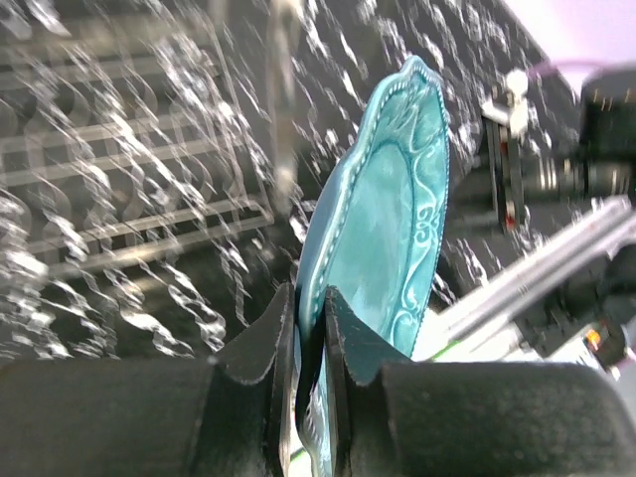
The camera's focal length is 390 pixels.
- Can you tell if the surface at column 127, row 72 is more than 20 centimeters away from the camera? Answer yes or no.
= yes
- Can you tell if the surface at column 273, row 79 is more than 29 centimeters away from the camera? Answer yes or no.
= yes
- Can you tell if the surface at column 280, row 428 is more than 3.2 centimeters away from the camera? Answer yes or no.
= yes
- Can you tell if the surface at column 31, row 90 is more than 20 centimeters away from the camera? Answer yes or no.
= yes
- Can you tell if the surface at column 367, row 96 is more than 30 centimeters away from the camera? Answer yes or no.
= yes
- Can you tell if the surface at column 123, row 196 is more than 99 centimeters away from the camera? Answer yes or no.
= no
